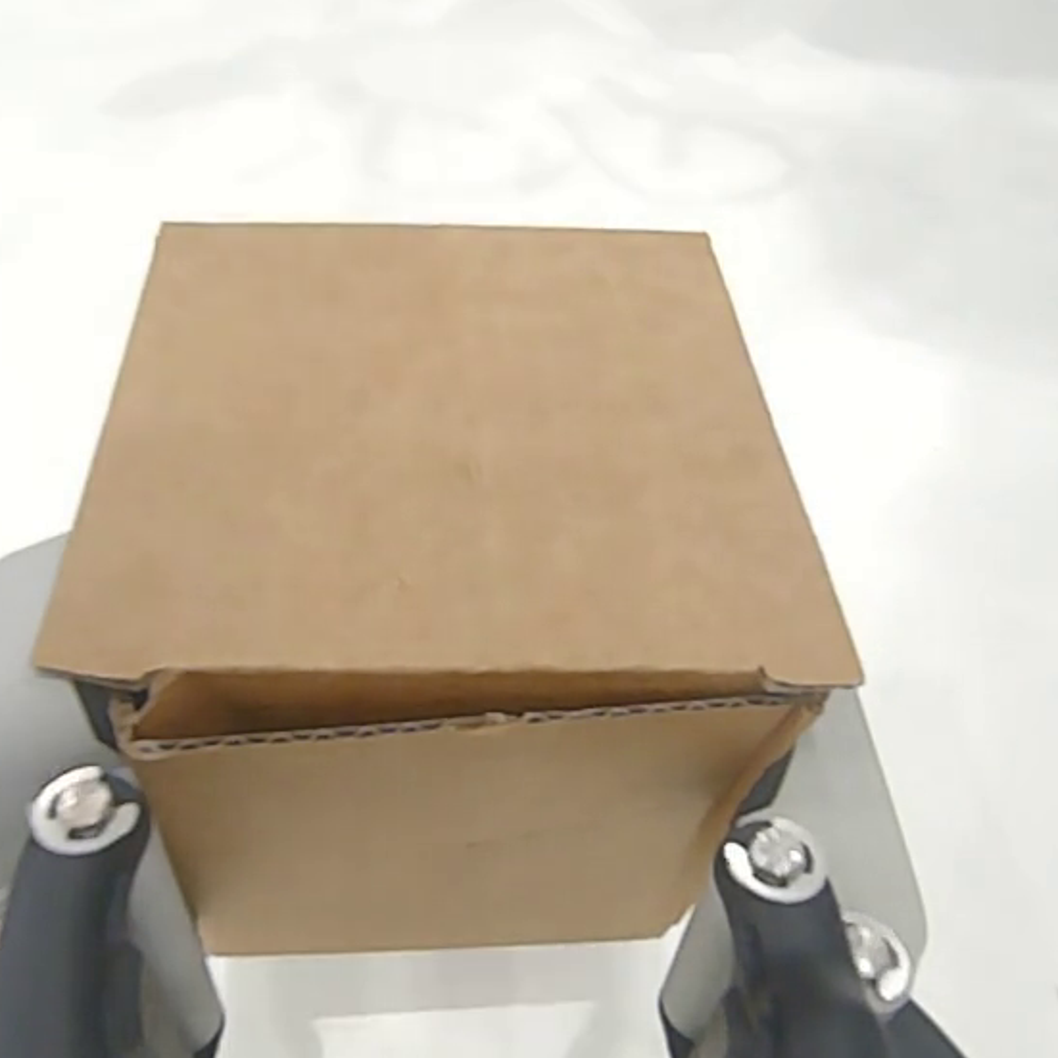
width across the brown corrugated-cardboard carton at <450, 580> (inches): 3.3
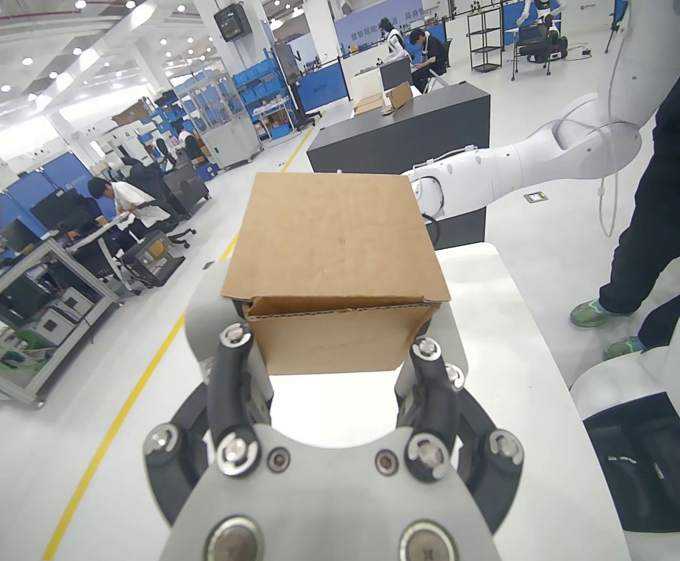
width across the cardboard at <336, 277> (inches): 3.2
